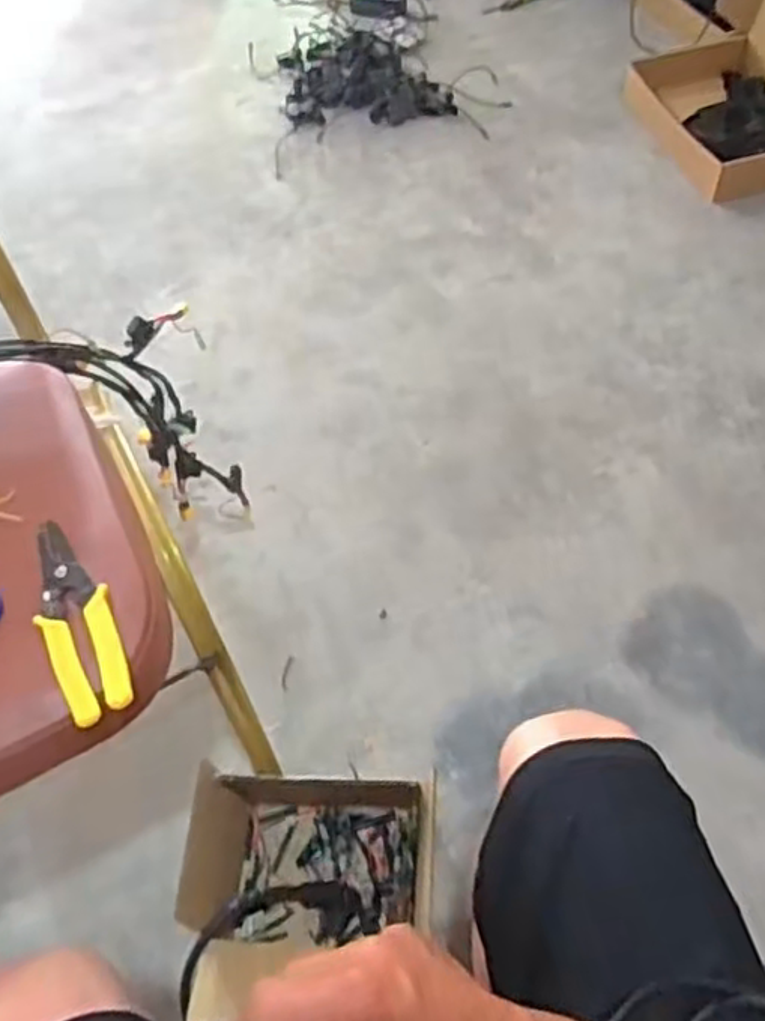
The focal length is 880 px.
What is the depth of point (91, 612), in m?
0.62
